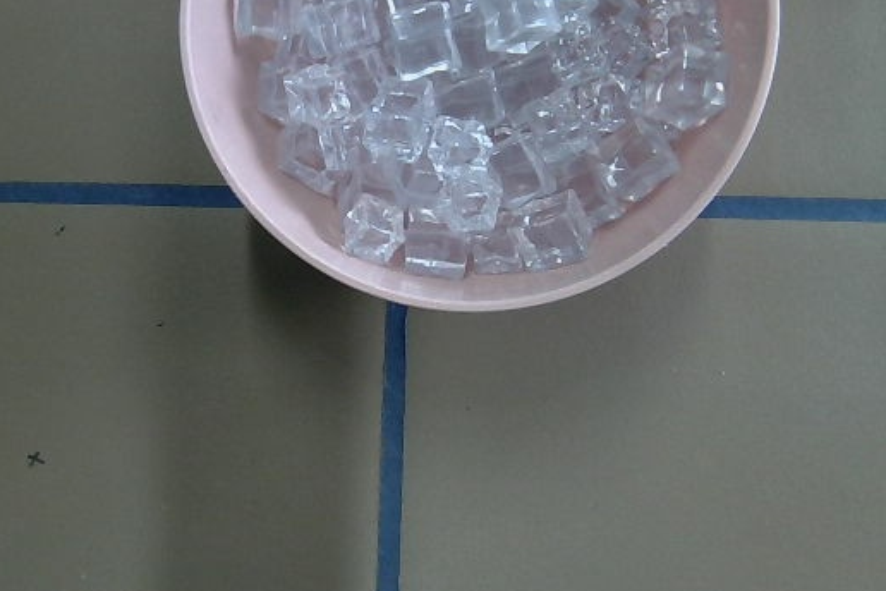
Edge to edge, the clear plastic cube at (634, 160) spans 3 cm.
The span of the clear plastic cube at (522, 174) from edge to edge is 2 cm.
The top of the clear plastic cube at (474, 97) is 7 cm above the tabletop.
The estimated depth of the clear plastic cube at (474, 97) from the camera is 30 cm.
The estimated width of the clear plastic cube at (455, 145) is 2 cm.
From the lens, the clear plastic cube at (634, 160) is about 30 cm away.
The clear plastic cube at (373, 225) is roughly 2 cm across.
